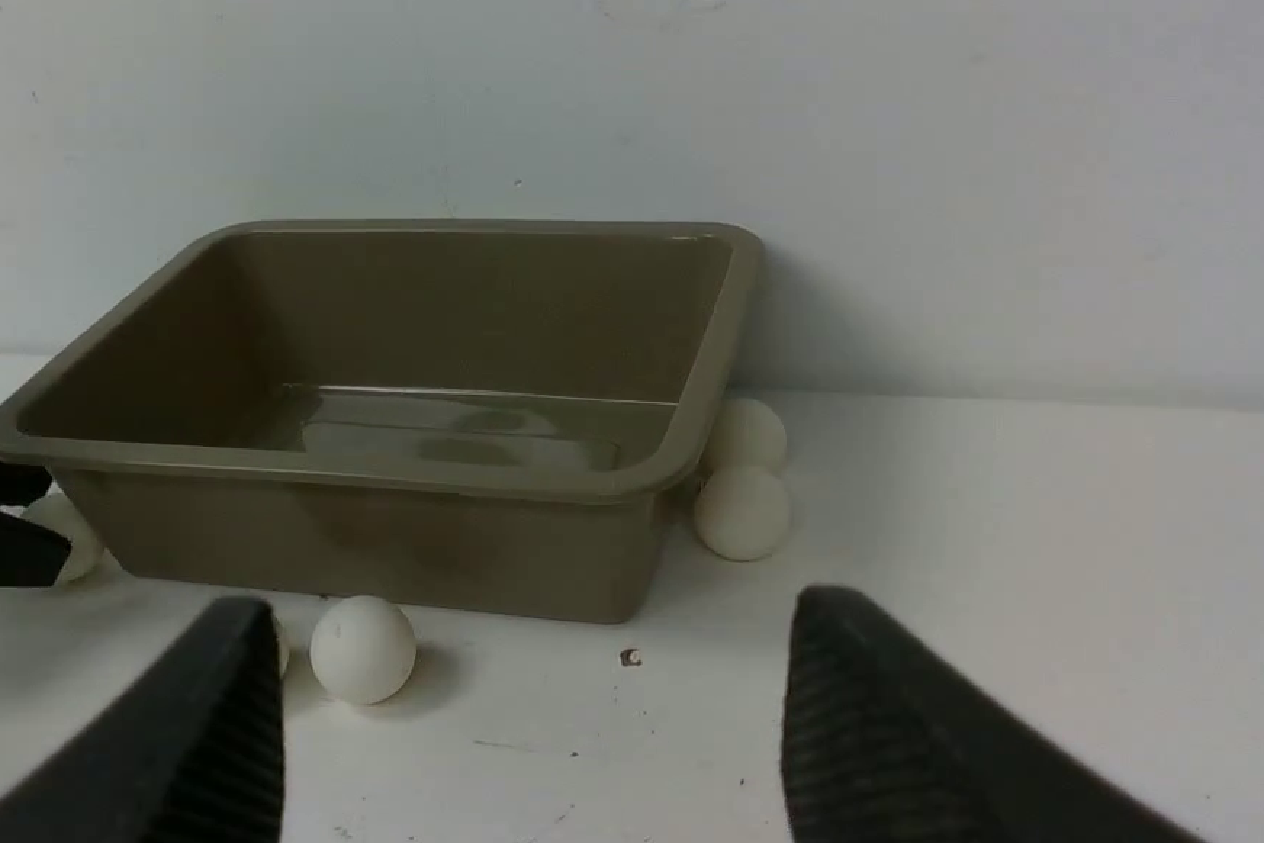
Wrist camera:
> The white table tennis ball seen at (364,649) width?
0.041 meters
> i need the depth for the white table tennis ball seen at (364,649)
0.499 meters
